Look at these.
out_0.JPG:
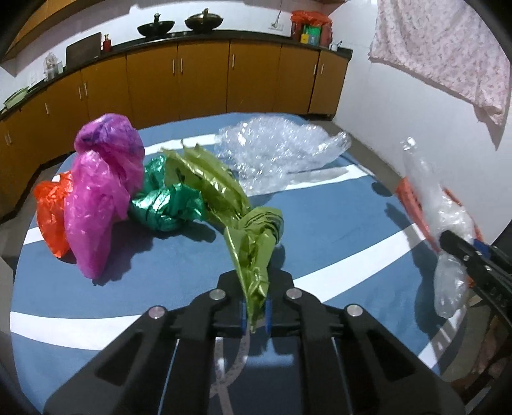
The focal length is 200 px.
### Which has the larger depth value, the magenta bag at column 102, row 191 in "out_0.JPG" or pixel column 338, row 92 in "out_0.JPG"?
Pixel column 338, row 92 in "out_0.JPG"

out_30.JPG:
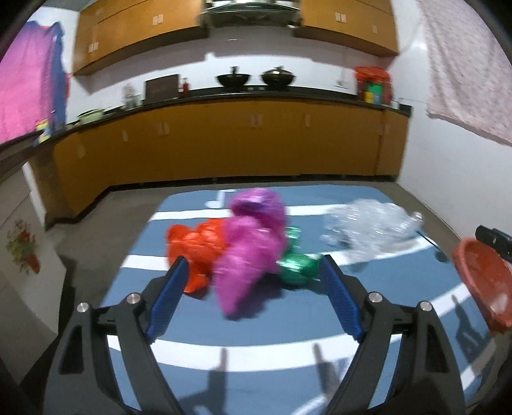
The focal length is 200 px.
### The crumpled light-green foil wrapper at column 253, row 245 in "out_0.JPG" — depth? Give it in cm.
10.5 cm

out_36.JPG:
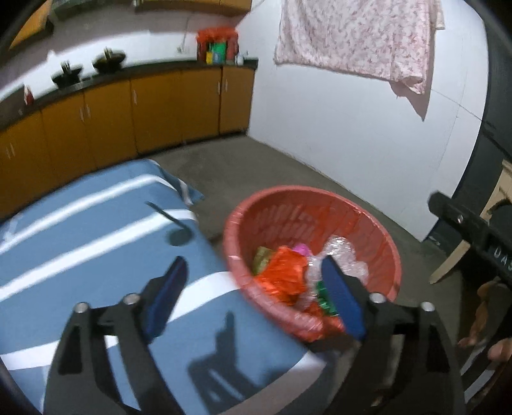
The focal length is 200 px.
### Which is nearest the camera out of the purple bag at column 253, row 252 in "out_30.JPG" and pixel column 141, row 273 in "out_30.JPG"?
The purple bag at column 253, row 252 in "out_30.JPG"

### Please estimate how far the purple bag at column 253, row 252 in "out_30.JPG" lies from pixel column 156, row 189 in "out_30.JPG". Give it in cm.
172.8 cm

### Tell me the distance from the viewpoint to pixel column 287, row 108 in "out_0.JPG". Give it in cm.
161.7 cm

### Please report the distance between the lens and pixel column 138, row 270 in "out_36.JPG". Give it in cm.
19.3 cm

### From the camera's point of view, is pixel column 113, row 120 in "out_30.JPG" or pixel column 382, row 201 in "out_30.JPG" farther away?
Pixel column 113, row 120 in "out_30.JPG"

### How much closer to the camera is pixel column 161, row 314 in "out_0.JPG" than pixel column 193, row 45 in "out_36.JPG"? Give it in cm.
141.6 cm

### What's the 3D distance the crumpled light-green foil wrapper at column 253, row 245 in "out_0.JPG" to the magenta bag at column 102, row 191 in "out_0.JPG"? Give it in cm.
11.3 cm

